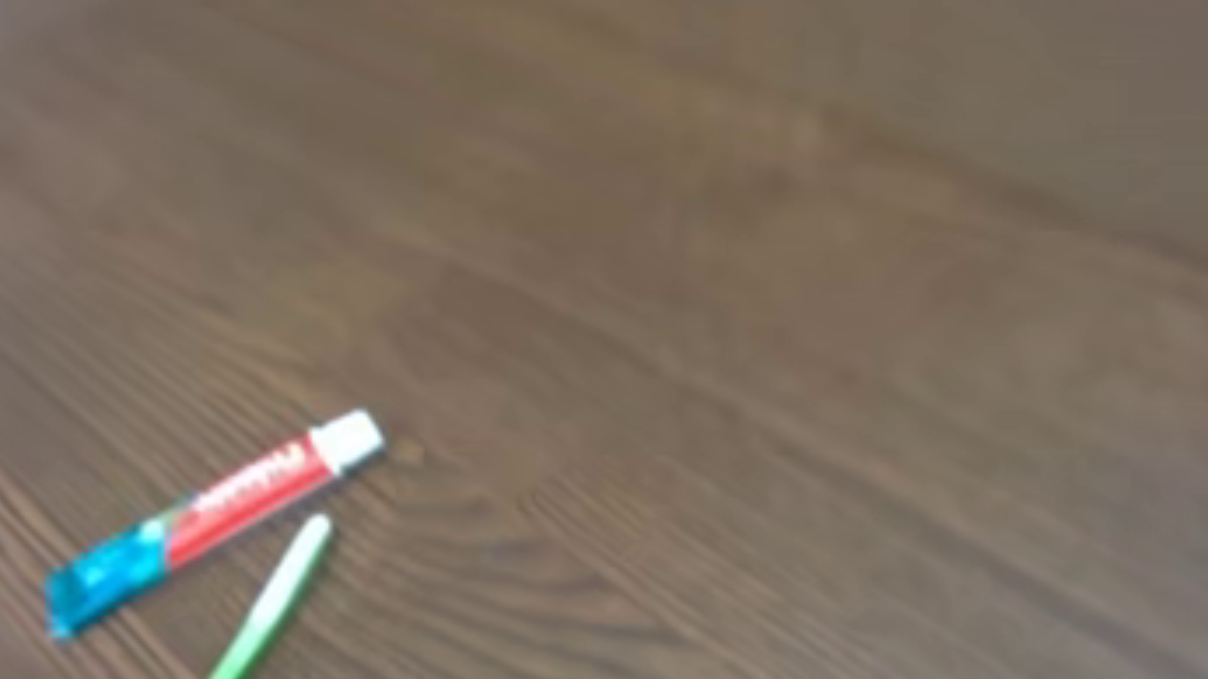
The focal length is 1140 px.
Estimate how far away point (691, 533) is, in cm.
42.3
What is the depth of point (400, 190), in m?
0.574
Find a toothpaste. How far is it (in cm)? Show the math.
Location: (316, 460)
Edge pixels: (49, 612), (372, 421)
Span in the image = √((372 - 49)² + (612 - 421)²) = 375 px
Real span ≈ 14.7 cm
Depth = focal length · real span / span in the image = 1140 · 14.7 / 375 = 44.7 cm
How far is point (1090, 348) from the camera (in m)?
0.439
